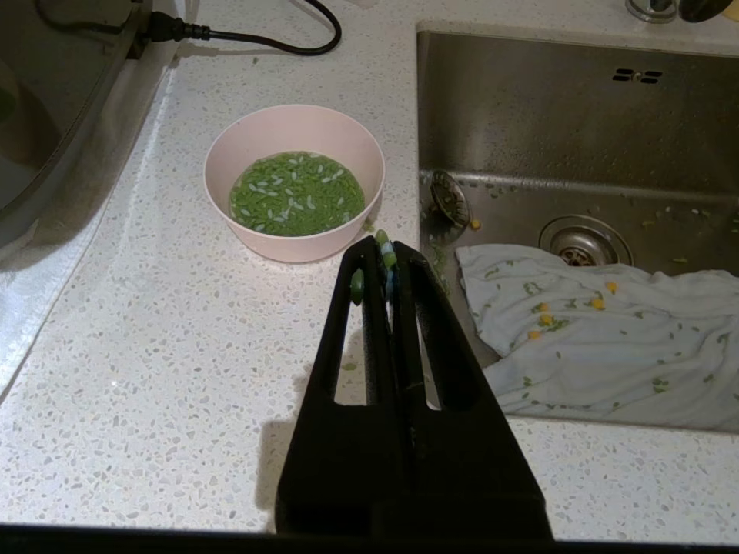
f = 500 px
Distance, the pale pink bowl seen at [294, 181] to the cloth seen at [629, 332]? A rough figure will do.

42 centimeters

Where along the depth axis is the cloth seen at [629, 332], counting from the camera? A rough figure will do.

57 centimeters

Camera-to-point [358, 198] range? A rough figure will do.

36 centimeters

Estimate how far point [8, 508] lies from point [25, 495] in the physical scene. A rough figure will do.

1 centimeter

